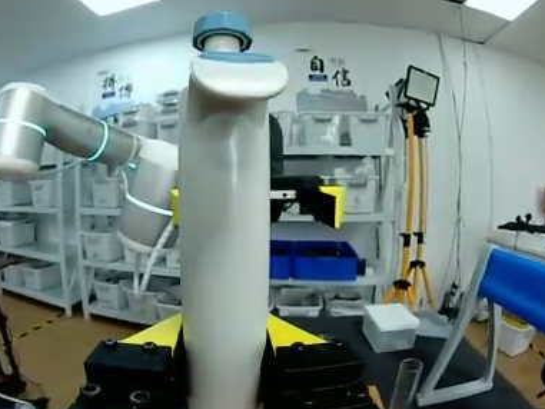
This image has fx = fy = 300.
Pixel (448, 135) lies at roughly 233 cm from the camera.
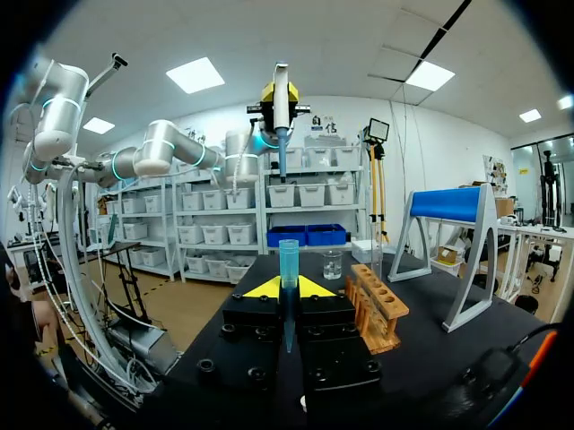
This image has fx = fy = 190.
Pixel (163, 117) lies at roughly 255 cm from the camera.
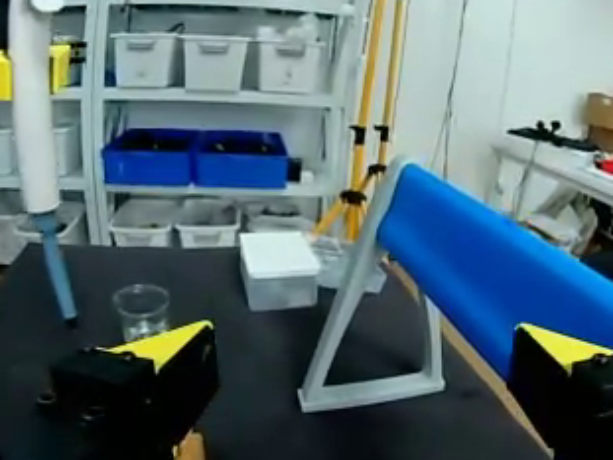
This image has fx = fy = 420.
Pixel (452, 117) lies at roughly 250 cm from the camera.
